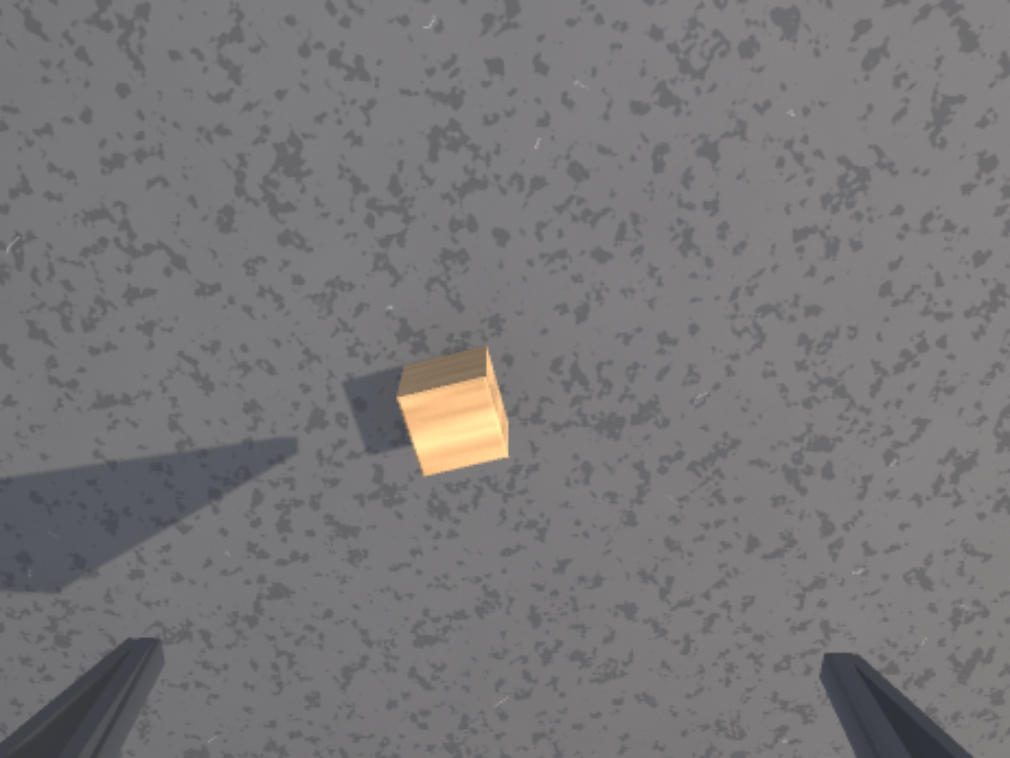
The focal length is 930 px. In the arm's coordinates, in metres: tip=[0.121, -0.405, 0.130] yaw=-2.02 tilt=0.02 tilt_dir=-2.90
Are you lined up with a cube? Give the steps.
Cube: at (454, 410)
Where the gripper would land: (493, 335)
Gap right in the picture ≈ -0.010 m
Gap up in the picture ≈ -0.011 m
Picture right, in the arm's axes = (cos(yaw), sin(yaw)) = (cos(-2.02), sin(-2.02)) = (-0.434, -0.901)
Picture up, in the arm's axes = (-sin(yaw), cos(yaw)) = (0.901, -0.434)
Move = gap right × picture right + gap up × picture up = -0.010 × (-0.434, -0.901) + (-0.011) × (0.901, -0.434) = (-0.006, 0.014) m
New position = tip + move = (0.121, -0.405) + (-0.006, 0.014) = (0.115, -0.391) m
Distance to move = √((-0.006)² + 0.014²) = 0.015 m
Lined up (within 0.02 m)? 0.015 < 0.02, so yes
